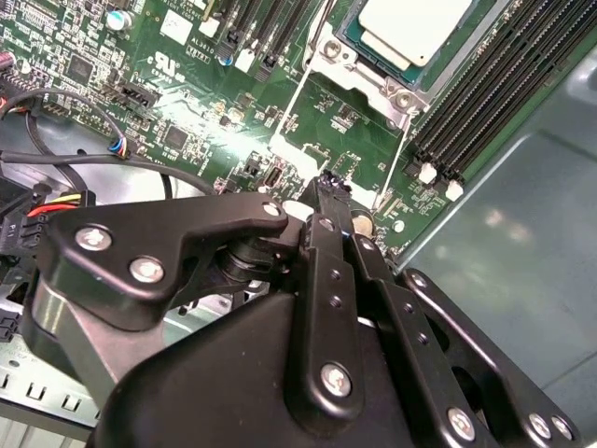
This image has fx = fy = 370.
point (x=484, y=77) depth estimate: 19.4 centimetres
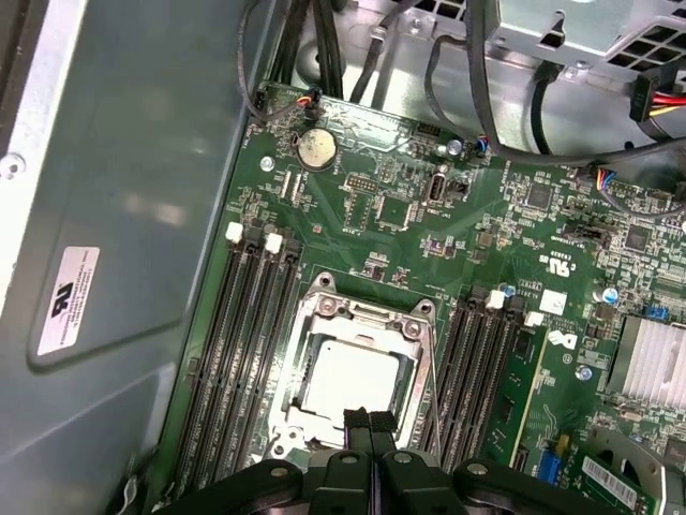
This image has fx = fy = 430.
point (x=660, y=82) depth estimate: 19.0 centimetres
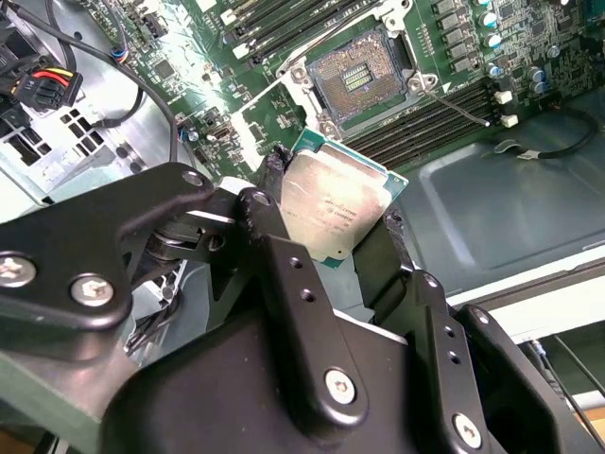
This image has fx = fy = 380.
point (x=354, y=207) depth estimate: 14.7 centimetres
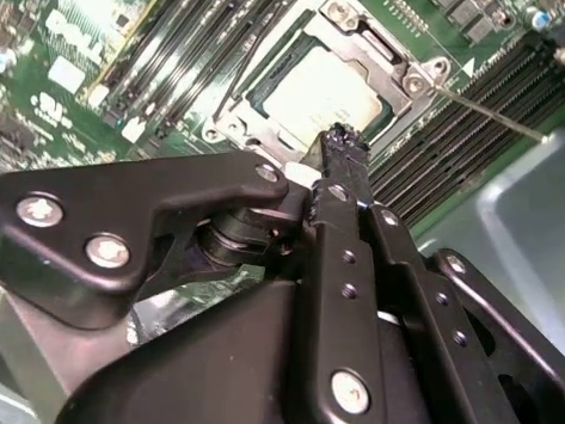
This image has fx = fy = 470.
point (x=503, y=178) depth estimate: 23.0 centimetres
